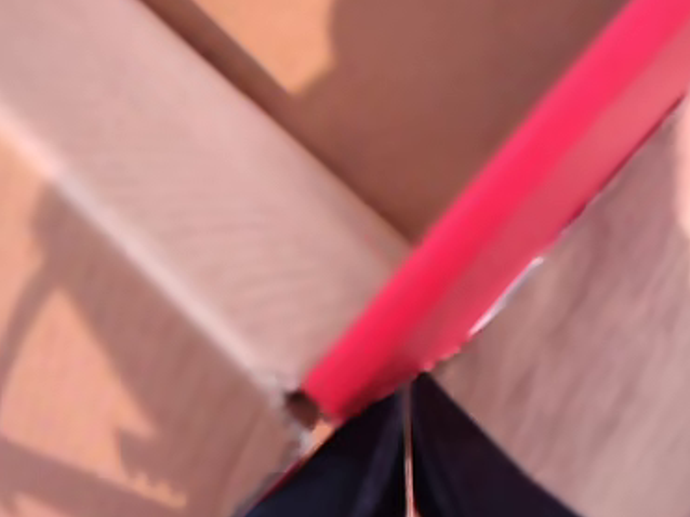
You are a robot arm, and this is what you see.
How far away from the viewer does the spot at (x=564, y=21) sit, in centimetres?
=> 19.6cm
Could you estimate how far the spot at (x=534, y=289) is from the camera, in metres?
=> 0.200m
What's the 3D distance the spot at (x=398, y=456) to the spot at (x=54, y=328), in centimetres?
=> 5.5cm
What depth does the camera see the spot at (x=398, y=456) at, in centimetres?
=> 11.2cm
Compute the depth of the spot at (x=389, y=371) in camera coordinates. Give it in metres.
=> 0.109m
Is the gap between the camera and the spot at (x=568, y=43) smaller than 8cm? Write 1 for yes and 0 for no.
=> 0
